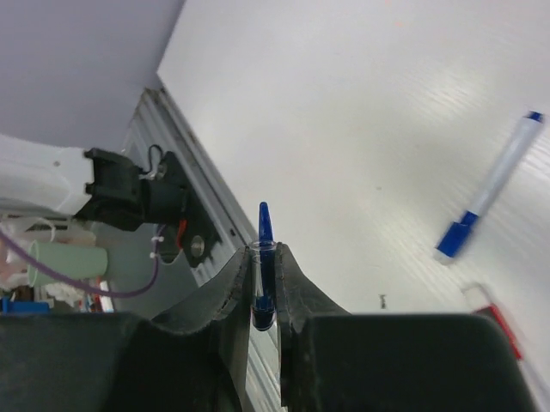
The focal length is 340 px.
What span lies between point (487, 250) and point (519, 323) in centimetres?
4.7

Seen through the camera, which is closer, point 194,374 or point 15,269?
point 194,374

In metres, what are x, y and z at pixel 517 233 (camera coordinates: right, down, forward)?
(0.151, 0.016, 0.211)

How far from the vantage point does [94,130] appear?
26.10 inches

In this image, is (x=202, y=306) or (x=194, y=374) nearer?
(x=194, y=374)

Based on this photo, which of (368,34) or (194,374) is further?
(368,34)

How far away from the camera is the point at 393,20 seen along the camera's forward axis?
288mm

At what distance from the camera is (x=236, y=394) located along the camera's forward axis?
0.280ft

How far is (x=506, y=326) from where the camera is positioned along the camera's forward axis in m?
0.21

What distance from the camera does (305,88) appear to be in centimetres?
35.5

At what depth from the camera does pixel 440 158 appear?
249mm

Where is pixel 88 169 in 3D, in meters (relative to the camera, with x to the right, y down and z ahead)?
(-0.212, -0.044, 0.379)

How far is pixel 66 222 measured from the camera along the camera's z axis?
70.0cm

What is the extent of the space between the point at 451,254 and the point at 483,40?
152 mm

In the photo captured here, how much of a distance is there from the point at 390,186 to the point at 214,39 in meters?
0.37

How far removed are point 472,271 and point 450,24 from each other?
0.602ft

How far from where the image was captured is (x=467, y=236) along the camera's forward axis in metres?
0.23

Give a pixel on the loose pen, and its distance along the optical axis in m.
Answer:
[494, 184], 0.222 m
